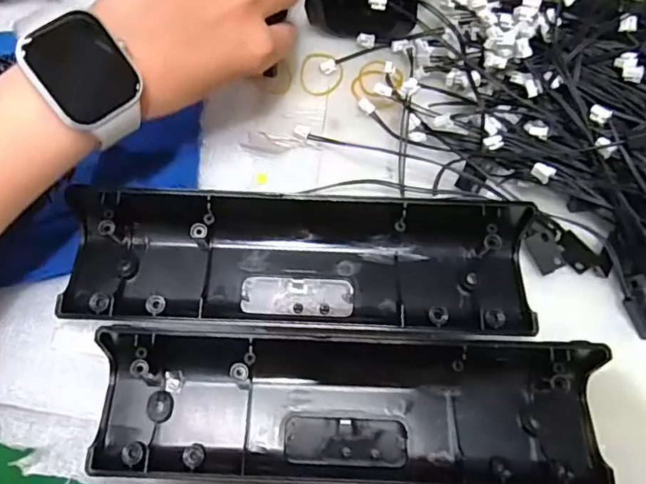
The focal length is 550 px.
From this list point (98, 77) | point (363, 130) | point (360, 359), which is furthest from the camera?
point (360, 359)

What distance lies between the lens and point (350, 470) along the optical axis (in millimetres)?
285

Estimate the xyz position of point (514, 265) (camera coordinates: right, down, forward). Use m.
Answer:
(0.108, 0.013, 0.319)

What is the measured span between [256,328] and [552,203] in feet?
0.626

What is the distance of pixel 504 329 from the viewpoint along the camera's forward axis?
0.294m

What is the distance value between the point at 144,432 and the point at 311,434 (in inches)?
3.29

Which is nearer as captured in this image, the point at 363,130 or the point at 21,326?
the point at 21,326

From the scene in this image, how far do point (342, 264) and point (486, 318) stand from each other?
3.20 inches

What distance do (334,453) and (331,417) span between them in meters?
0.018

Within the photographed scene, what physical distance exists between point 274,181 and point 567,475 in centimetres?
21.7

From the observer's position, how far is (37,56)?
0.731 ft

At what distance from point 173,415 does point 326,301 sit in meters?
0.099

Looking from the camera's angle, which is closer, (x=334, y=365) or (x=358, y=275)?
(x=358, y=275)

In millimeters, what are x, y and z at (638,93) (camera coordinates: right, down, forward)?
(177, -84, 317)

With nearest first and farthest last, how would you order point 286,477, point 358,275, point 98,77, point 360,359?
point 98,77 < point 286,477 < point 358,275 < point 360,359

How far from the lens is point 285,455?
0.281 metres

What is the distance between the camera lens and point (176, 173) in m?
0.325

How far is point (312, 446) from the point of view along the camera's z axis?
0.933 feet

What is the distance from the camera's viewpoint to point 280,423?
285 mm

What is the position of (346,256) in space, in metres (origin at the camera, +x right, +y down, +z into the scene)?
(0.013, 0.008, 0.314)

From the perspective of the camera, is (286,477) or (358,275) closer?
(286,477)

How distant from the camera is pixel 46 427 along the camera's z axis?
0.945 ft

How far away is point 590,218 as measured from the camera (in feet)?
1.073
